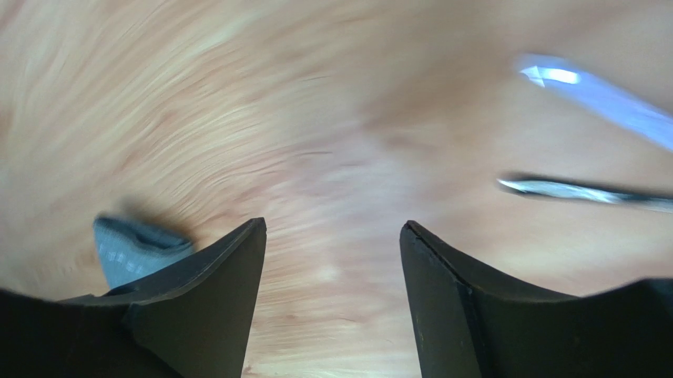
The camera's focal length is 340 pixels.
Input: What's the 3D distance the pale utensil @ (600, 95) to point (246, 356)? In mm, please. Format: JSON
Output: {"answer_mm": 350}
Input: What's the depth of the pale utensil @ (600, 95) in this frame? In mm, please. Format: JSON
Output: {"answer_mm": 156}
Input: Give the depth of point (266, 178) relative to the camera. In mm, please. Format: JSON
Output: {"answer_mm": 244}
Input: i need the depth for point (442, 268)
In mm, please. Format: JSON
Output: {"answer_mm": 89}
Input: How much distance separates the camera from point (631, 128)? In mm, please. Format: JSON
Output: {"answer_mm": 156}
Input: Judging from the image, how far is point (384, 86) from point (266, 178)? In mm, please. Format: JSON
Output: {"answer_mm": 106}
